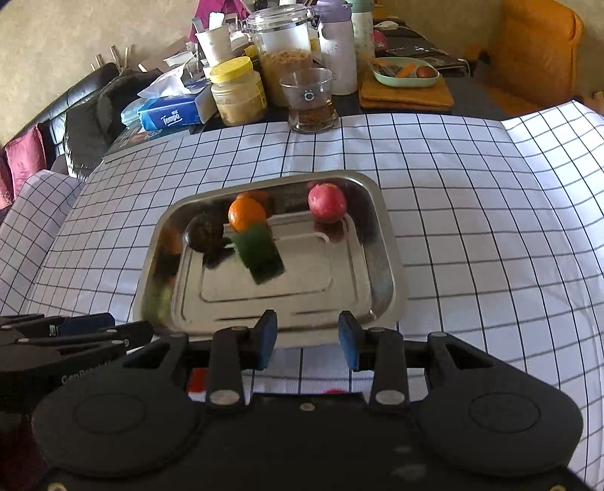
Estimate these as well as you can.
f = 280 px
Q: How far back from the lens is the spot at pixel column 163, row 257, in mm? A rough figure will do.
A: ~286 mm.
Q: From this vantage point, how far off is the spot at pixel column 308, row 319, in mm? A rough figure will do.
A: ~248 mm.
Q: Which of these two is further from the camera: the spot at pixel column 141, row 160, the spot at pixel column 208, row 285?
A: The spot at pixel column 141, row 160.
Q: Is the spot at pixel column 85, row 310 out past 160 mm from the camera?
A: Yep.
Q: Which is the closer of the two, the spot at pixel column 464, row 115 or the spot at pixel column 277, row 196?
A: The spot at pixel column 277, row 196.
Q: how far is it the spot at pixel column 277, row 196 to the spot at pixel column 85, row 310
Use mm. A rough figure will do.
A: ~302 mm.
